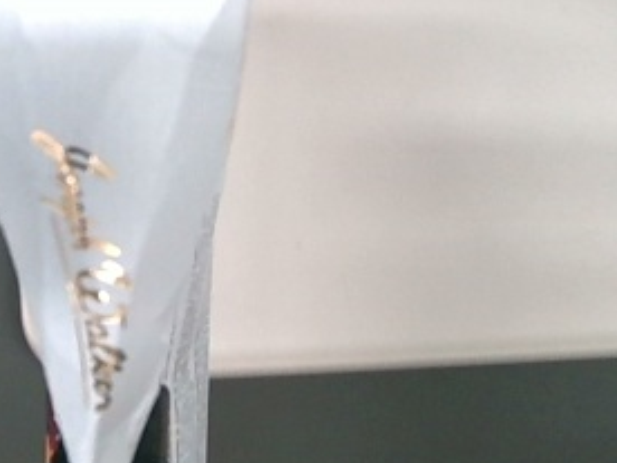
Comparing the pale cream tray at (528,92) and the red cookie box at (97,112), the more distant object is the pale cream tray.
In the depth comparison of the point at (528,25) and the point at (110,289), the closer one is the point at (110,289).
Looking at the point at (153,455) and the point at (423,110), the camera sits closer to the point at (153,455).
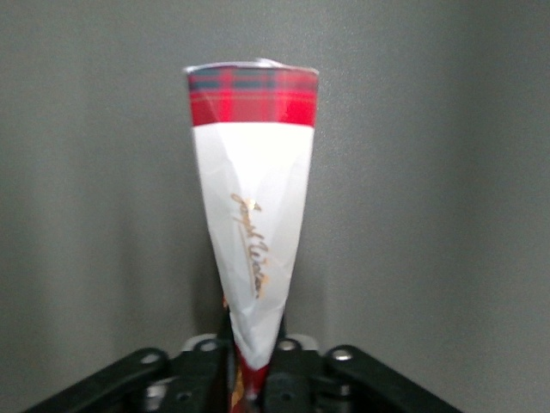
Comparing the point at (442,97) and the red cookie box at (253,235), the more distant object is the point at (442,97).
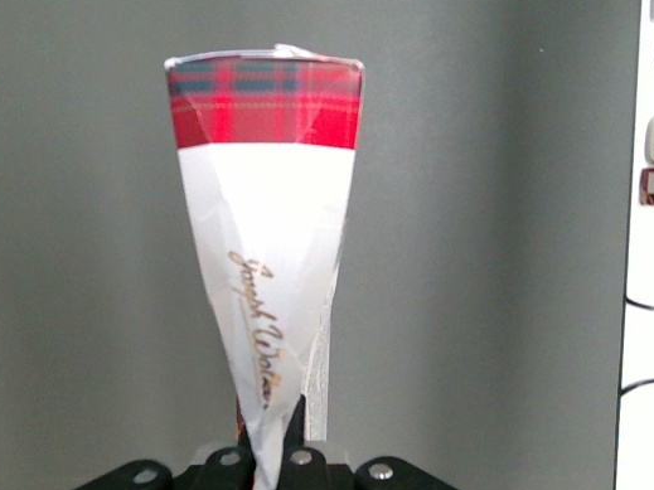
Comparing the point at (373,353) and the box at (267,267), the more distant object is the point at (373,353).
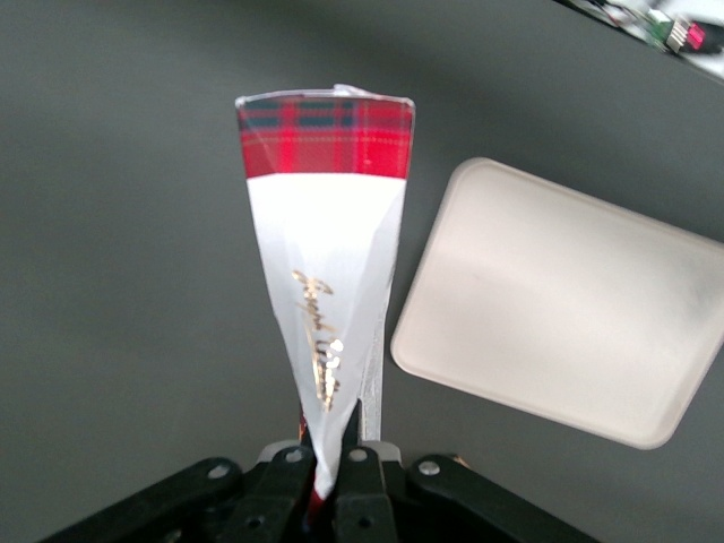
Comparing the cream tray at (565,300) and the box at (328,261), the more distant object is the cream tray.
